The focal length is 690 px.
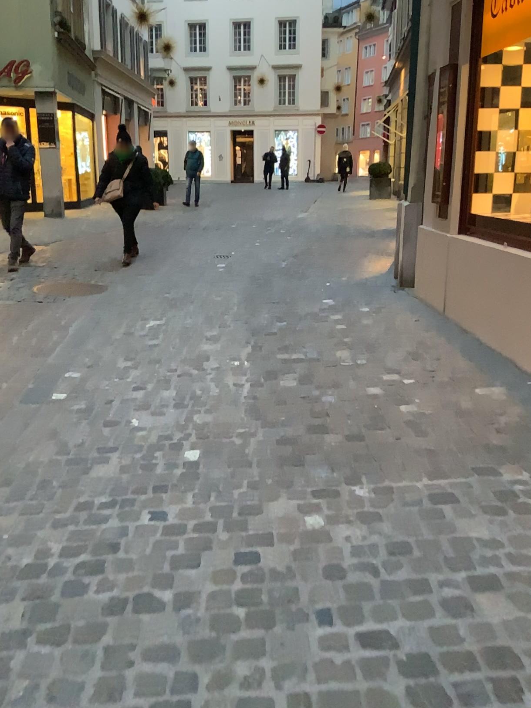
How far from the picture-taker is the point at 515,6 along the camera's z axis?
4.16 m

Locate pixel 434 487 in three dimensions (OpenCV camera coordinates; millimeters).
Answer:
(651, 514, 2698)

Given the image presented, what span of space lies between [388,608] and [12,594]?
44.1 inches

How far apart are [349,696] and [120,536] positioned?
3.35 feet

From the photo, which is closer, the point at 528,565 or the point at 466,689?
the point at 466,689

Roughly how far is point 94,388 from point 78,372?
354mm

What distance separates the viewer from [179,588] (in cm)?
211

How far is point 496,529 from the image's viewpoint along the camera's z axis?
2372mm

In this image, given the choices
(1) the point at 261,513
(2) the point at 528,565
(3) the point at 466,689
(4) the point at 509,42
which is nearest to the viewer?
(3) the point at 466,689

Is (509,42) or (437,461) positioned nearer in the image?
(437,461)

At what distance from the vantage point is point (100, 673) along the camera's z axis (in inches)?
70.0

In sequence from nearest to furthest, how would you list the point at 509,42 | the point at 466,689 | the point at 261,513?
the point at 466,689 < the point at 261,513 < the point at 509,42

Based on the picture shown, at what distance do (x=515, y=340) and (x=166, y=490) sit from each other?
7.72ft

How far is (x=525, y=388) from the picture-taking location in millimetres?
3699

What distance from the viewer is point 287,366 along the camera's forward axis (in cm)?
425

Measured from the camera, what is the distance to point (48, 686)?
174 cm

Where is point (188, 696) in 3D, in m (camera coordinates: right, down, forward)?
(-0.19, 0.83, 1.70)

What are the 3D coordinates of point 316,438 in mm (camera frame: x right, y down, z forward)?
(235, 387, 3206)

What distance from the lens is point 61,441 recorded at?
10.6ft

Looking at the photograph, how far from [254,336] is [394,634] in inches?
124

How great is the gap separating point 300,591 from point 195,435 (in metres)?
1.30

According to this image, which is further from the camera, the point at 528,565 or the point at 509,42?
the point at 509,42

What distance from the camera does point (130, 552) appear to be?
2303 mm
